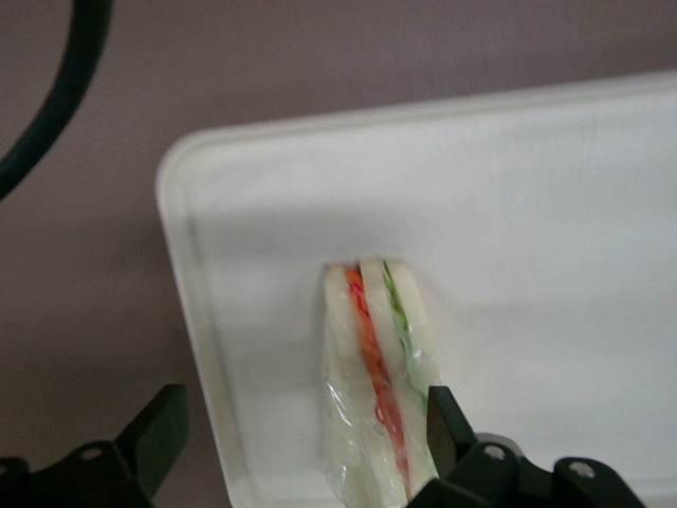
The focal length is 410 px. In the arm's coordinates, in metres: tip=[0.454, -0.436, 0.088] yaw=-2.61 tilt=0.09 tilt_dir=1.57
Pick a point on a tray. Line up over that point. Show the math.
Tray: pixel (550, 212)
Spot straight below the gripper: (320, 343)
Offset right in the picture ≈ 0.123 m
Offset up in the picture ≈ 0.061 m
Picture right, in the arm's axes = (cos(yaw), sin(yaw)) = (cos(-2.61), sin(-2.61)) = (-0.862, -0.507)
Picture up, in the arm's axes = (-sin(yaw), cos(yaw)) = (0.507, -0.862)
Move = offset right × picture right + offset up × picture up = 0.123 × (-0.862, -0.507) + 0.061 × (0.507, -0.862) = (-0.075, -0.115) m
Target = tip + move = (0.454, -0.436) + (-0.075, -0.115) = (0.379, -0.551) m
Distance to move = √((-0.075)² + (-0.115)²) = 0.137 m
Already lined up (within 0.02 m)? 0.137 ≥ 0.02, so no
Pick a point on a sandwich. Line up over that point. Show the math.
Sandwich: pixel (376, 386)
Spot straight below the gripper: (320, 343)
Offset right in the picture ≈ 0.027 m
Offset up in the picture ≈ -0.013 m
Picture right, in the arm's axes = (cos(yaw), sin(yaw)) = (cos(-2.61), sin(-2.61)) = (-0.862, -0.507)
Picture up, in the arm's axes = (-sin(yaw), cos(yaw)) = (0.507, -0.862)
Move = offset right × picture right + offset up × picture up = 0.027 × (-0.862, -0.507) + (-0.013) × (0.507, -0.862) = (-0.030, -0.002) m
Target = tip + move = (0.454, -0.436) + (-0.030, -0.002) = (0.424, -0.438) m
Distance to move = √((-0.030)² + (-0.002)²) = 0.030 m
Already lined up (within 0.02 m)? 0.030 ≥ 0.02, so no
